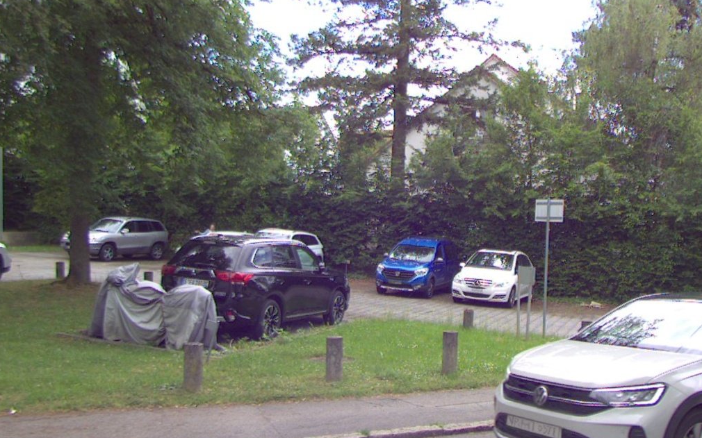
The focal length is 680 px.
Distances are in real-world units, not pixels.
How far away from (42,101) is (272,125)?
5.63 m

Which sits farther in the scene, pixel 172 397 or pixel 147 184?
pixel 147 184

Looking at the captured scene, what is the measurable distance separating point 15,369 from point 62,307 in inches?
210

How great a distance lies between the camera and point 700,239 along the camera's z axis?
20.8 metres

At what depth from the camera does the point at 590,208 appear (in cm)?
2179

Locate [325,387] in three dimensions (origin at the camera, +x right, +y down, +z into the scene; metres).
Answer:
(-0.29, 1.88, 7.82)

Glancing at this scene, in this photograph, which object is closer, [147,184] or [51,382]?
[51,382]

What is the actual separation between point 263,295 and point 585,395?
6.92 m

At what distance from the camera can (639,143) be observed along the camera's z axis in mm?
21675

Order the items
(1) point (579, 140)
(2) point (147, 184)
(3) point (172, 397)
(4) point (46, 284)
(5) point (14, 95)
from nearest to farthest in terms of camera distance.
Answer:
(3) point (172, 397)
(5) point (14, 95)
(4) point (46, 284)
(1) point (579, 140)
(2) point (147, 184)

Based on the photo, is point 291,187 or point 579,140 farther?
point 291,187

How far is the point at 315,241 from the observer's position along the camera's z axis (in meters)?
25.4

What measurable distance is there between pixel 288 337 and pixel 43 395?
471 cm

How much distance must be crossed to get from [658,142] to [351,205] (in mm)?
10980

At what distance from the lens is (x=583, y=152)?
22676mm

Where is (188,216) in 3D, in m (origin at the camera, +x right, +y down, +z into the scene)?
(-7.15, -0.04, 31.03)

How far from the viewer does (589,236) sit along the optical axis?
22.6 metres

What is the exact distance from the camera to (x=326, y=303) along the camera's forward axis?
13.8m

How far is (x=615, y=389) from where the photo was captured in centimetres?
532

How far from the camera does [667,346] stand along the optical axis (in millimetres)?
5540

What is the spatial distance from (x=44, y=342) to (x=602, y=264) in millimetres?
17580

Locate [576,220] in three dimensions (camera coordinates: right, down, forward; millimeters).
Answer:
(7831, 39, 23368)

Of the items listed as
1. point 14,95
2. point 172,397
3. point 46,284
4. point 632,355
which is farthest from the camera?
point 46,284
